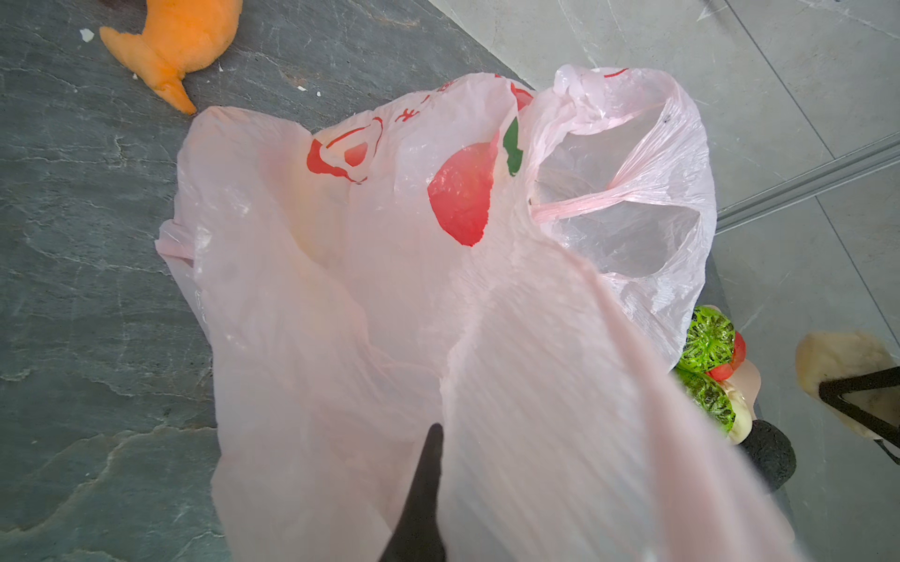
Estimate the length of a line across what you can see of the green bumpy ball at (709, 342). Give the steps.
Physical span: about 6.4 cm
Edge pixels: (701, 372), (719, 312)
Span in pixels = sqrt((719 - 701)^2 + (372 - 312)^2) = 63 px
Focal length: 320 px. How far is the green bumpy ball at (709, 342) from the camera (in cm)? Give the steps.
Distance from the camera = focal length * physical span / span in pixels = 320 * 6.4 / 63 = 32.5 cm
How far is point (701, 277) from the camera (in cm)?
16.0
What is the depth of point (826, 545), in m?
0.501
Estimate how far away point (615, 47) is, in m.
0.492
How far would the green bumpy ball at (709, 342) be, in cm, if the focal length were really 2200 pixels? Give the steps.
Distance from the camera = focal length * physical span / span in pixels = 2200 * 6.4 / 63 = 223.5 cm
